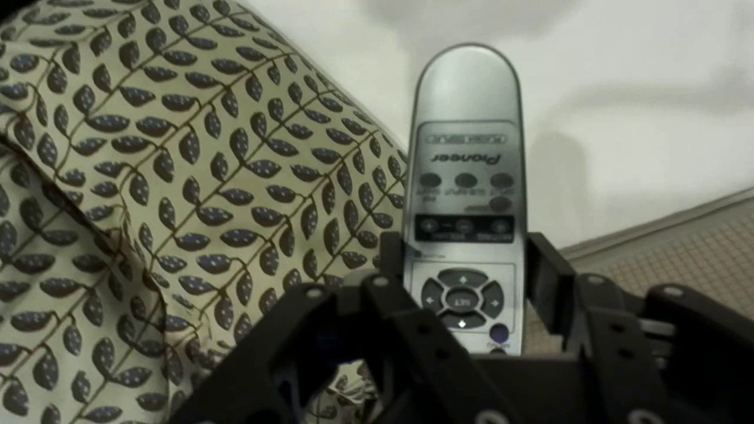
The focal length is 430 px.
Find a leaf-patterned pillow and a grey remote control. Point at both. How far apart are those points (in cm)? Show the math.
Leaf-patterned pillow: pixel (206, 148), depth ≈ 27.1 cm
Grey remote control: pixel (465, 247), depth ≈ 15.5 cm
Difference in the image plane ≈ 14.9 cm
Depth difference = 27.1 − 15.5 = 11.6 cm
Straight-line distance = √(difference in the image plane² + depth difference²) = √(14.9² + 11.6²) = 18.9 cm
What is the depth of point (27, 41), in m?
0.263
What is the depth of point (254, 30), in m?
0.324
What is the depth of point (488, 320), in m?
0.161
